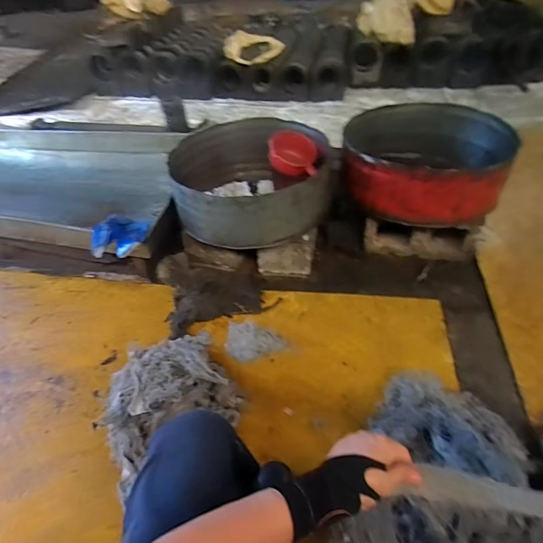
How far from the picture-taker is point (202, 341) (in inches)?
46.30

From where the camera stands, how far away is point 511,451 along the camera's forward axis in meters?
0.82

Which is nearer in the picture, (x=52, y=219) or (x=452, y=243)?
(x=452, y=243)

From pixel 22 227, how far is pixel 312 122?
5.472ft

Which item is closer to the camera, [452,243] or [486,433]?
[486,433]

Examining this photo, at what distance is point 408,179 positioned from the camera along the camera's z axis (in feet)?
4.01

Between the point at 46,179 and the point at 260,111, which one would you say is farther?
the point at 260,111

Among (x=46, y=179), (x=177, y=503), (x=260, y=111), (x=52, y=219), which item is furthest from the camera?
(x=260, y=111)

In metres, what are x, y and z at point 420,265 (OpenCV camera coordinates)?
(0.504, -0.021, 1.340)

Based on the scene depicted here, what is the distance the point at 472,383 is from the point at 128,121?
7.746 feet

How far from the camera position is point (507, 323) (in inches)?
44.59

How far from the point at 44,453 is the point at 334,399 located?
727 millimetres

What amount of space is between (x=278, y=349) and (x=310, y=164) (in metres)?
0.67

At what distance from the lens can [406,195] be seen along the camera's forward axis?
125.2 centimetres

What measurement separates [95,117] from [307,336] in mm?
2155

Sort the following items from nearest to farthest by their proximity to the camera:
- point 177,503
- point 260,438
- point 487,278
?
point 177,503
point 260,438
point 487,278

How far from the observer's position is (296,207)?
1169 millimetres

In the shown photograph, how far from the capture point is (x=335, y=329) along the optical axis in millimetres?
1154

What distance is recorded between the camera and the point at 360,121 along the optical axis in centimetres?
157.7

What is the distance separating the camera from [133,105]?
8.621ft

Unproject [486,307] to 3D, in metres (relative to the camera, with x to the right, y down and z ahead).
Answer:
(0.647, 0.107, 1.187)

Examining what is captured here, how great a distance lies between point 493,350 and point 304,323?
51.6 centimetres

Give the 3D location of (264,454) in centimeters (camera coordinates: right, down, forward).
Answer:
(-1.6, 43.6, 94.4)
